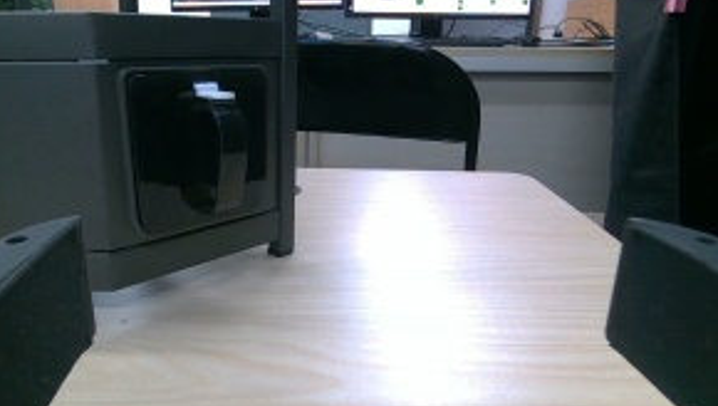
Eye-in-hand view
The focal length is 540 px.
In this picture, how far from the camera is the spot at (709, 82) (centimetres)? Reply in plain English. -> The range from the camera to the spot at (709, 82) is 126.8 cm.
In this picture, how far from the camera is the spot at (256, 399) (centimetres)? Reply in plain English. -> The range from the camera to the spot at (256, 399) is 16.7 cm.
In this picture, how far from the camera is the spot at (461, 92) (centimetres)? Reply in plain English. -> The range from the camera to the spot at (461, 92) is 93.1 cm.
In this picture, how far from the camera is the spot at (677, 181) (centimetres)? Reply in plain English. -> The range from the camera to the spot at (677, 181) is 130.5 cm.
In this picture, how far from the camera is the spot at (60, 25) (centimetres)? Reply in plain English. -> The range from the camera to the spot at (60, 25) is 17.7 cm.
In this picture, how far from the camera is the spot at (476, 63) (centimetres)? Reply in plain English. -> The range from the camera to the spot at (476, 63) is 161.0 cm.
